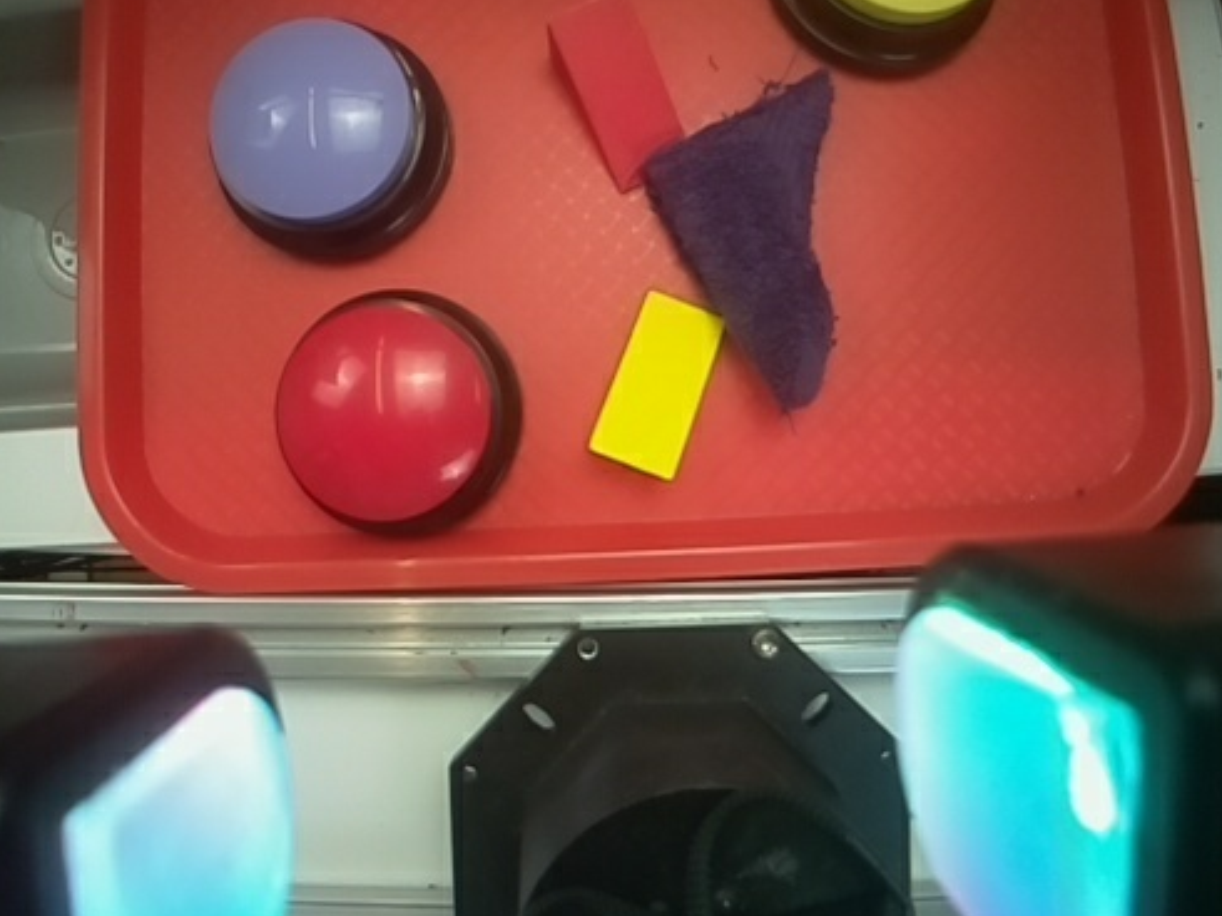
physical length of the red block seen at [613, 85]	2.2 in
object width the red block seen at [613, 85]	1.2 in
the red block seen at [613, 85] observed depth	11.3 in
